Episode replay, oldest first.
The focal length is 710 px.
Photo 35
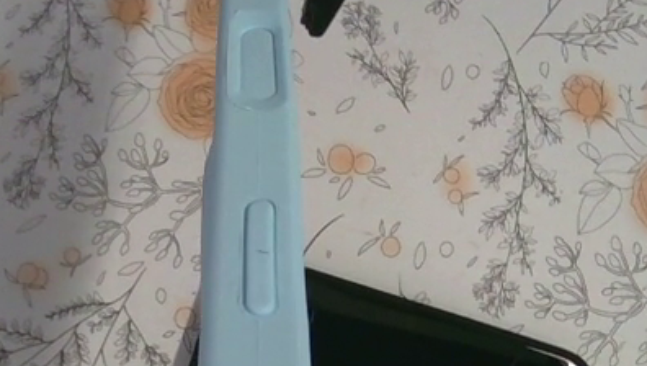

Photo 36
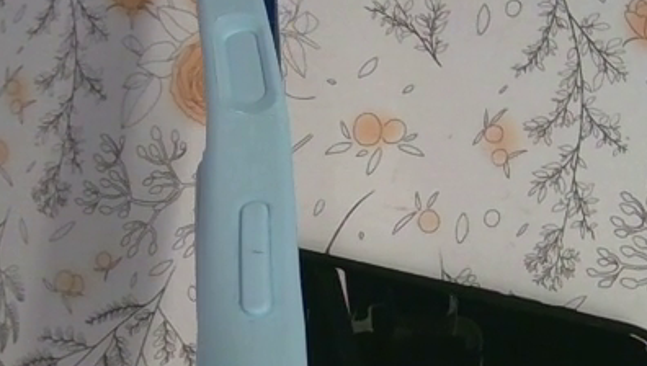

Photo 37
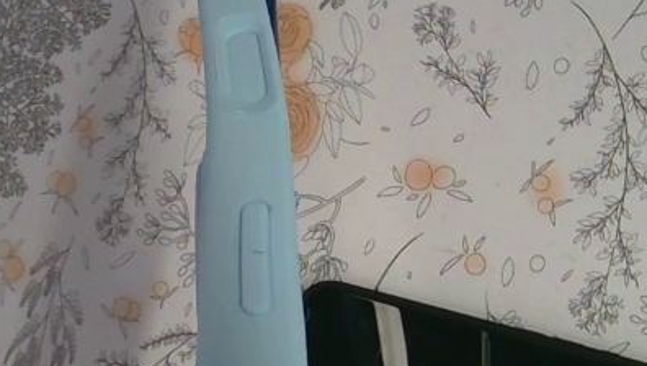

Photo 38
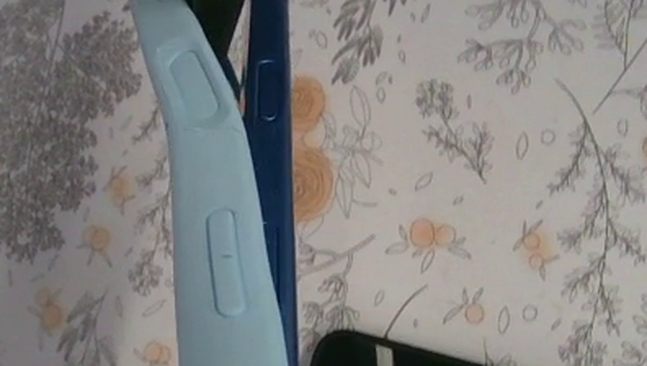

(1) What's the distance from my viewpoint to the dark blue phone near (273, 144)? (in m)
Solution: approx. 0.108 meters
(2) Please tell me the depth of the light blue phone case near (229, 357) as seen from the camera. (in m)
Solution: approx. 0.075 meters
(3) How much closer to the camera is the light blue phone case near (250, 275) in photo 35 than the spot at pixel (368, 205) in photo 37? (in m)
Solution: 0.217 meters
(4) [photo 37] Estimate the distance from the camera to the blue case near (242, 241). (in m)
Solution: approx. 0.085 meters
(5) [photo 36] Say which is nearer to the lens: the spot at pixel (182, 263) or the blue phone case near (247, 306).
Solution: the blue phone case near (247, 306)
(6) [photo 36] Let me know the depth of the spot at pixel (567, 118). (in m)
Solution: approx. 0.274 meters
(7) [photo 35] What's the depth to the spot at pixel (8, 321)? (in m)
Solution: approx. 0.277 meters
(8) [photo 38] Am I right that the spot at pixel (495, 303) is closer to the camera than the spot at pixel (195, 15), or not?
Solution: no
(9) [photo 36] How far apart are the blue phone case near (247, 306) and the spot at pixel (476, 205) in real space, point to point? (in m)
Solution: approx. 0.206 meters
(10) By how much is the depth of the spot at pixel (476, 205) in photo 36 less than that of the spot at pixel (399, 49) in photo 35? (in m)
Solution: 0.047 meters
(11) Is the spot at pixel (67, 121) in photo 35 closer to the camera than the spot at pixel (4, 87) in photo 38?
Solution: yes
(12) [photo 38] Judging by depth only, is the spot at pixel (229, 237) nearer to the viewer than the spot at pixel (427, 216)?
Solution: yes
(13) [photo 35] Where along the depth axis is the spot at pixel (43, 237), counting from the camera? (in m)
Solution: approx. 0.288 meters
